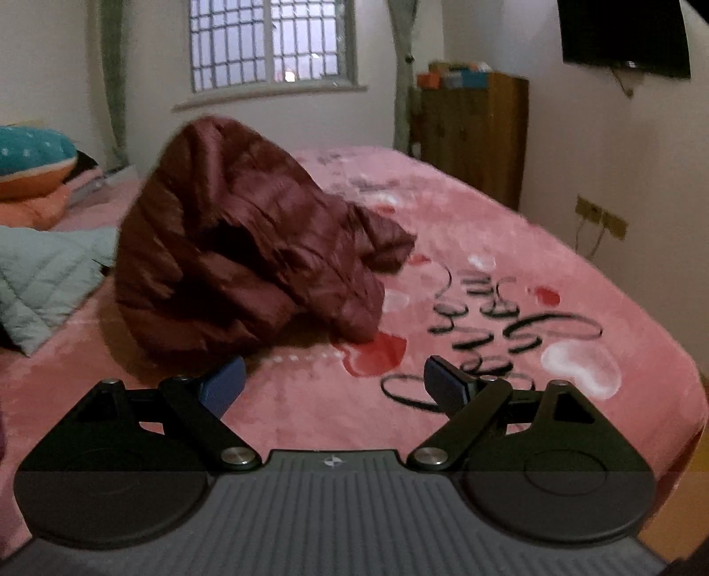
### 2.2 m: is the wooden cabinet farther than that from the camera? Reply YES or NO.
NO.

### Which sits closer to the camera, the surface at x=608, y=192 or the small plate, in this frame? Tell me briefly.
I'd need a view that shows the small plate, and this one doesn't.

